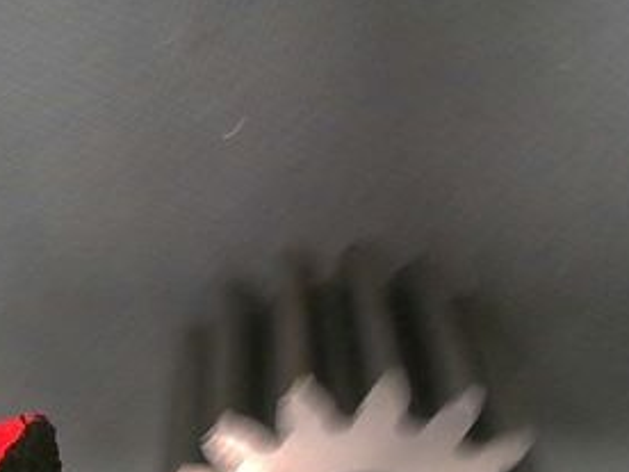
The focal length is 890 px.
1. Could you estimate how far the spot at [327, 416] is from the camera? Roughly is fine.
Its depth is about 8 cm.
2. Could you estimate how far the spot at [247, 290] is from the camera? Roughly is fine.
Its depth is about 11 cm.
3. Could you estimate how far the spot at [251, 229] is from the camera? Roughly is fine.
Its depth is about 10 cm.
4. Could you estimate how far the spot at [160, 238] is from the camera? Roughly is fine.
Its depth is about 10 cm.
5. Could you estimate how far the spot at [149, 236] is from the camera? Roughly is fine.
Its depth is about 10 cm.
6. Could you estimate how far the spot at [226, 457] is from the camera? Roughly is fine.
Its depth is about 9 cm.
